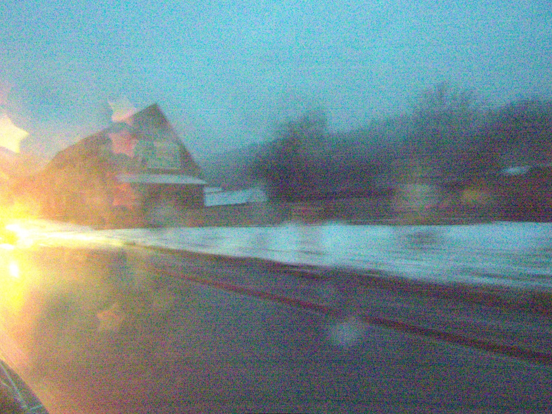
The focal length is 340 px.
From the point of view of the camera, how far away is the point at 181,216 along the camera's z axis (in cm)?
2796

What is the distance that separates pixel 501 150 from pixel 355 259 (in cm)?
2840

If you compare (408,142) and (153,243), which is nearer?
(408,142)

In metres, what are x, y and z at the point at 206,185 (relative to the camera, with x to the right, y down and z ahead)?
(-7.32, -2.22, 36.48)

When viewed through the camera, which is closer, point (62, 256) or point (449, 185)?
point (62, 256)

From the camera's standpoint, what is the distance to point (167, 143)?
35383 millimetres

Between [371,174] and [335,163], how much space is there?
11.0 meters

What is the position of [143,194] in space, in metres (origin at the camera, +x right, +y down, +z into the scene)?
(-12.15, -1.12, 31.75)

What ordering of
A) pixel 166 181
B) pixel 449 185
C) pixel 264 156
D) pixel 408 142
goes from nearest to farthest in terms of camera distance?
pixel 408 142 → pixel 264 156 → pixel 166 181 → pixel 449 185

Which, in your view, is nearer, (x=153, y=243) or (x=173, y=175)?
(x=153, y=243)

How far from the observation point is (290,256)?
26.6 feet

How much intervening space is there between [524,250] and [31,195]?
58.2 meters

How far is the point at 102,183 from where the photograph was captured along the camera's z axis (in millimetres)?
32365

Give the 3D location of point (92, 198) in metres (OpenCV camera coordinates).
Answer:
(-17.90, -0.77, 33.97)

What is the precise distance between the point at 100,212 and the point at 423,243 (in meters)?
30.6

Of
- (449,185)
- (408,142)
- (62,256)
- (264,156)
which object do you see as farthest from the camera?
(449,185)

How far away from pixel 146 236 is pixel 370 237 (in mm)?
9098

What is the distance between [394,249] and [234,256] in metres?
3.92

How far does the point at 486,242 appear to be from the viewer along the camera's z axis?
345 inches

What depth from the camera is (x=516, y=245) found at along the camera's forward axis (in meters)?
7.73

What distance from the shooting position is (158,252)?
35.4 feet

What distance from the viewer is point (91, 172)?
33925mm

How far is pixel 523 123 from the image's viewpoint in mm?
29453
